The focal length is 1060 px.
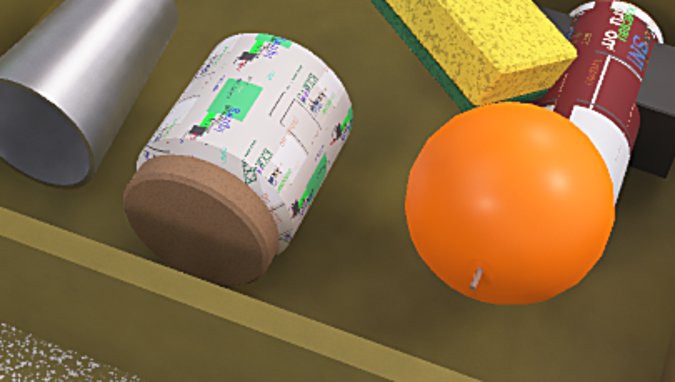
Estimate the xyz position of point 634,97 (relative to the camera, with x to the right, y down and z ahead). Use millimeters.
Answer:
(141, -44, 514)

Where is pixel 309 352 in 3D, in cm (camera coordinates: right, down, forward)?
(-1.0, 5.9, 38.7)

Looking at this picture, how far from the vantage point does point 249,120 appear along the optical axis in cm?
45.3

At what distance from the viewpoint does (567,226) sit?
1.316 ft

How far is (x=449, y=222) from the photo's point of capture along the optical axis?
0.409m

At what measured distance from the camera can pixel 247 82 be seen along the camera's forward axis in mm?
467

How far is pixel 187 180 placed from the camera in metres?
0.434

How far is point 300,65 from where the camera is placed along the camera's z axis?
1.573 feet

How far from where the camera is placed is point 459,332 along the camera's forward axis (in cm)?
47.8

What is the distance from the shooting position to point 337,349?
0.386m

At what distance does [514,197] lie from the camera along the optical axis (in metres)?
0.398
